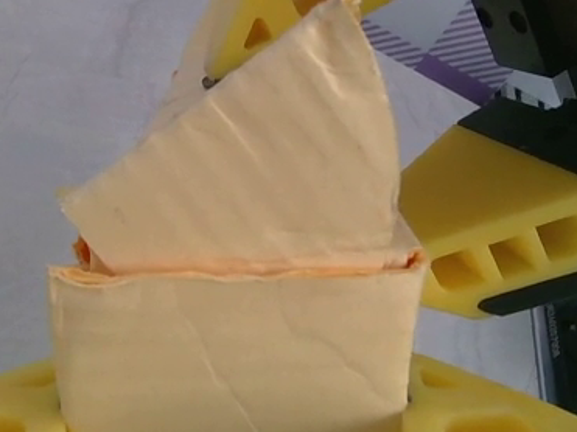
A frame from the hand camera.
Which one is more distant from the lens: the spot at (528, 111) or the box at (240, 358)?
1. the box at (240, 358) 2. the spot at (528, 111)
2
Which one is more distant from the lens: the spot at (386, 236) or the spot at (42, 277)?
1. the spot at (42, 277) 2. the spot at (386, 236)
1
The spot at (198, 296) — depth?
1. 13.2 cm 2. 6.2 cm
2
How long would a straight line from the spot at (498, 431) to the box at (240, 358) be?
2.9 cm
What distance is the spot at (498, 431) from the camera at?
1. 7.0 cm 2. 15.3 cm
1
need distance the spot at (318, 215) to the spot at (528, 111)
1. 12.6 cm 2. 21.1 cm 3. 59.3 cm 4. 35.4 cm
1
